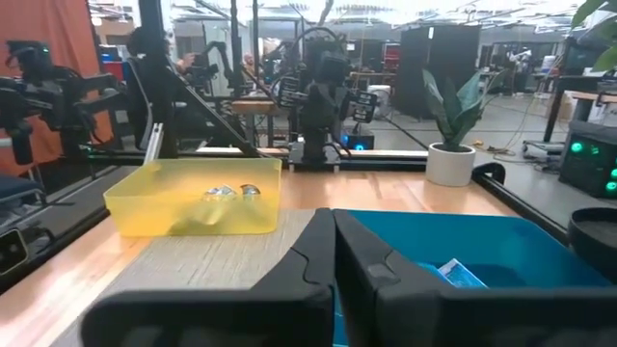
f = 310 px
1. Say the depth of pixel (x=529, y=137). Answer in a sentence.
The camera is separated from pixel (x=529, y=137) by 414.8 cm.
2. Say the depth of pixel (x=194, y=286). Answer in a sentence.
The camera is separated from pixel (x=194, y=286) by 35.7 cm.
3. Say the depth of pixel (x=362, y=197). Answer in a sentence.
The camera is separated from pixel (x=362, y=197) by 61.6 cm.
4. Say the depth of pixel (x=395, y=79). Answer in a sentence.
The camera is separated from pixel (x=395, y=79) by 455.4 cm.
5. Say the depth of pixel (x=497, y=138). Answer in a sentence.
The camera is separated from pixel (x=497, y=138) by 422.6 cm.
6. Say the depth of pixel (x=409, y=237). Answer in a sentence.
The camera is separated from pixel (x=409, y=237) by 40.3 cm.
